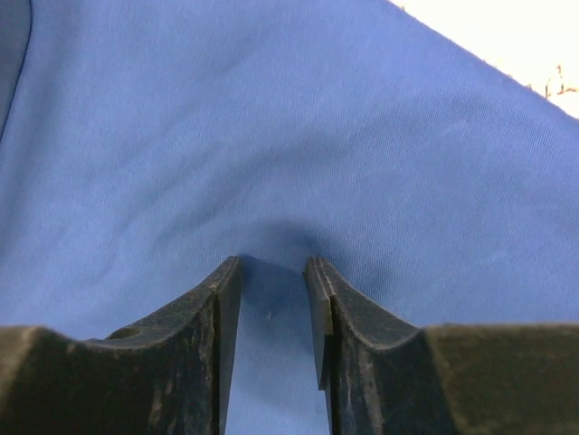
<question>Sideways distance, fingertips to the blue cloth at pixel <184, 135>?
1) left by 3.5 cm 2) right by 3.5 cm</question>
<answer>1</answer>
